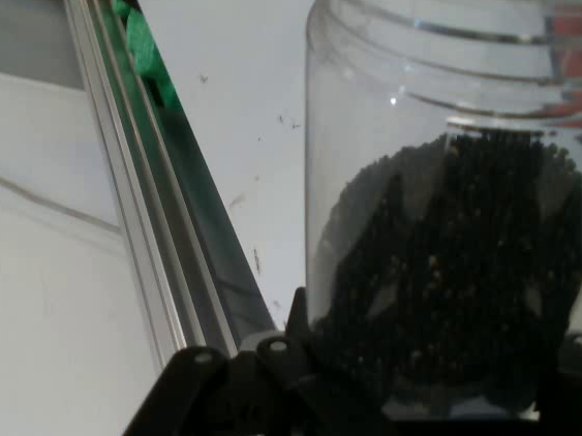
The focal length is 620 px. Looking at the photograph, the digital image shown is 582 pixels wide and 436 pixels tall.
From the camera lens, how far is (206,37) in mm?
543

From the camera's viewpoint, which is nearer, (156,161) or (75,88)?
(156,161)

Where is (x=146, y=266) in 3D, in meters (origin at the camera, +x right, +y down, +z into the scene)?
(-0.143, 0.048, 0.617)

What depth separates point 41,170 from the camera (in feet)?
2.332

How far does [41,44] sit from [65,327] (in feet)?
1.557

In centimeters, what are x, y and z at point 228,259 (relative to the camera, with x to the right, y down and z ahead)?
(-6.9, 4.6, 68.9)

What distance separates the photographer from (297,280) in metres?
0.403

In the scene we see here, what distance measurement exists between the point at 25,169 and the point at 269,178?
0.384 m

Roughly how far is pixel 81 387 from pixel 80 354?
3.4 centimetres

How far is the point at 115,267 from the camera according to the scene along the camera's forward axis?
0.665 meters

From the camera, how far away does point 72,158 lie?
0.749 meters

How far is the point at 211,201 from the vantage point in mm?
727

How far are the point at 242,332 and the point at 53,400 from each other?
17.3 centimetres

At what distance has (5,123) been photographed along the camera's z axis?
0.737 meters

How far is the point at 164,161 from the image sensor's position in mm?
717

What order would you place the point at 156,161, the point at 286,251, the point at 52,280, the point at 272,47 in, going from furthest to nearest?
1. the point at 156,161
2. the point at 52,280
3. the point at 272,47
4. the point at 286,251

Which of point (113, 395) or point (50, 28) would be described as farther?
point (50, 28)

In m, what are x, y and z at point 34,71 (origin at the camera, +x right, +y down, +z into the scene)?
(-0.341, -0.195, 0.831)

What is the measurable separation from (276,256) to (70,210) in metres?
0.356

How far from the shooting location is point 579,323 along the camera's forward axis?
246 millimetres

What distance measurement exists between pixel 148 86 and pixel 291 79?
0.442 m

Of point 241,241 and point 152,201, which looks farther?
point 152,201

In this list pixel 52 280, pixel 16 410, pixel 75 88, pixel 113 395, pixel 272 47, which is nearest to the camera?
pixel 272 47
